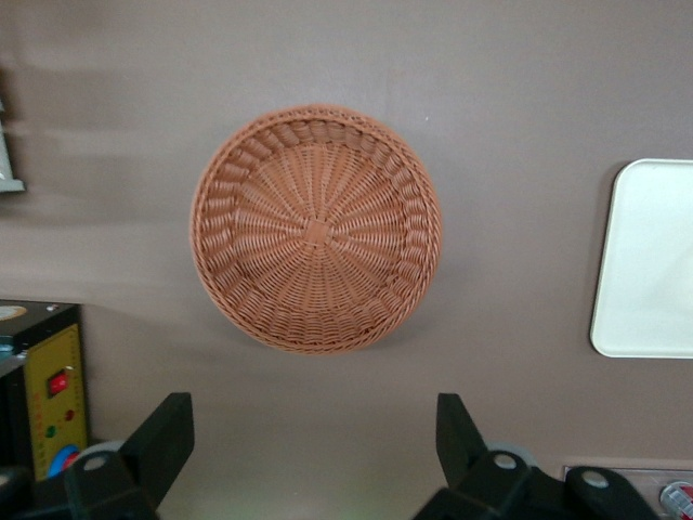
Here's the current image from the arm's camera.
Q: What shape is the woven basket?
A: The woven basket is round.
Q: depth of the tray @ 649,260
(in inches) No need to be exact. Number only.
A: 22
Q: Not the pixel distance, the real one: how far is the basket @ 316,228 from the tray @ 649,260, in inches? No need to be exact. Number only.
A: 17
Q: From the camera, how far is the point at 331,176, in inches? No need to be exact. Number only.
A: 20
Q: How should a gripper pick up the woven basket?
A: Pinch it gently by the rim.
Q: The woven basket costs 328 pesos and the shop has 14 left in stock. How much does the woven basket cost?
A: 328 pesos
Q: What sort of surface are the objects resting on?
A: They are resting on a plain, smooth grey surface.
